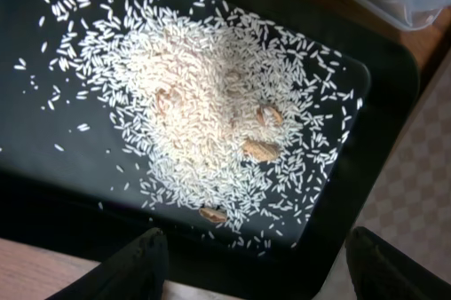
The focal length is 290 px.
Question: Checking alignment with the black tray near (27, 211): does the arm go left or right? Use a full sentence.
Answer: To reach the black tray near (27, 211), the hand has to go left.

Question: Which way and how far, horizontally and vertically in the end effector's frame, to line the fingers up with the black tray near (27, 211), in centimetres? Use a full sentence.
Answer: To center the black tray near (27, 211) on the tool axis, the gripper moves 14.5 cm to the left and 4.9 cm down.

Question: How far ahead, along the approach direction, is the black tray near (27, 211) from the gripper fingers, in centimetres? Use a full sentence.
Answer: To be level with the black tray near (27, 211), the gripper must still advance 7.2 cm.

